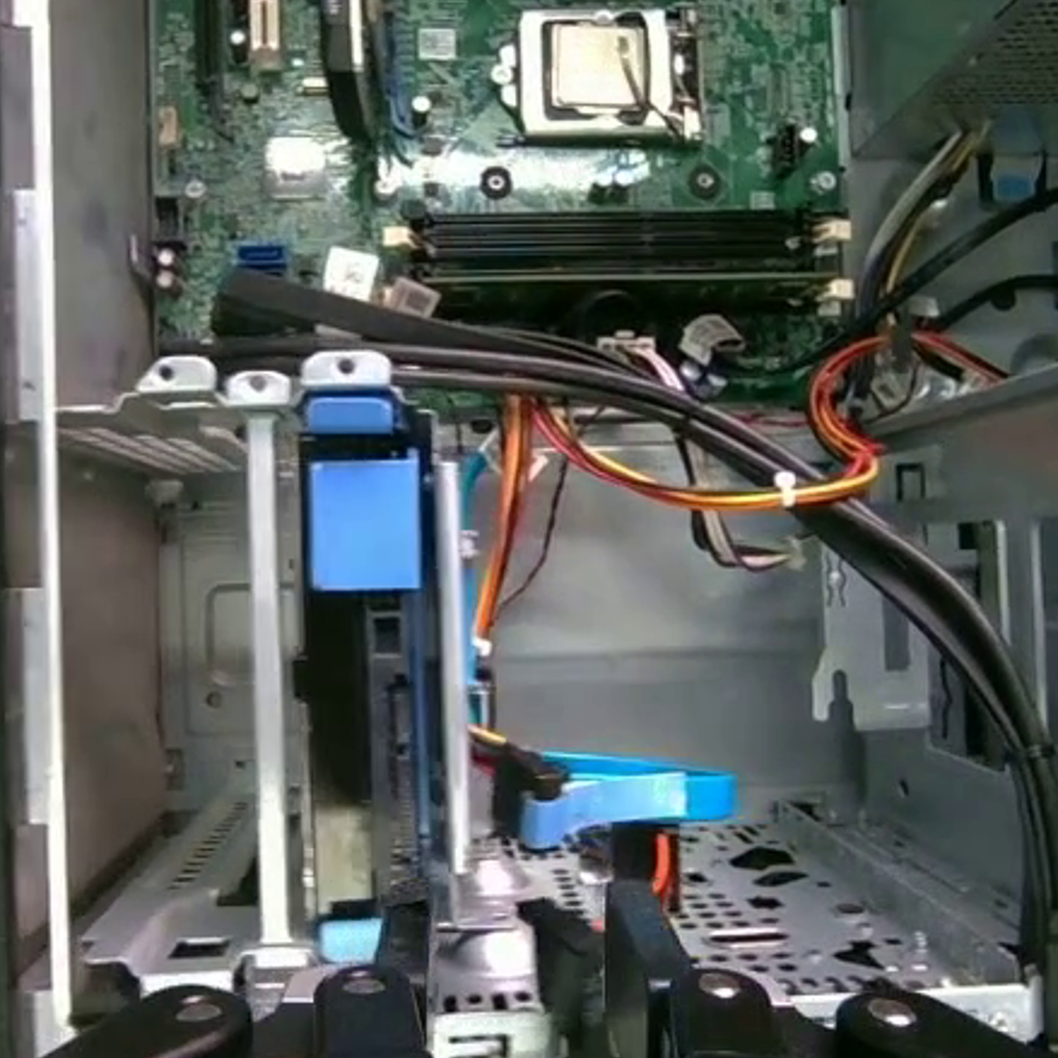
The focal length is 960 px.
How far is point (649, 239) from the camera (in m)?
0.331
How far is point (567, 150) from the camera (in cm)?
33.8
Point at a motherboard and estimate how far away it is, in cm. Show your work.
Location: (577, 143)
Opposite edges: (155, 151), (837, 151)
Size in the image = 837 − 155 = 682 px
Physical size ≈ 24.4 cm
Distance from the camera = focal length × physical size / size in the image = 960 × 24.4 / 682 = 34.3 cm
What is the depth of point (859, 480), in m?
0.257
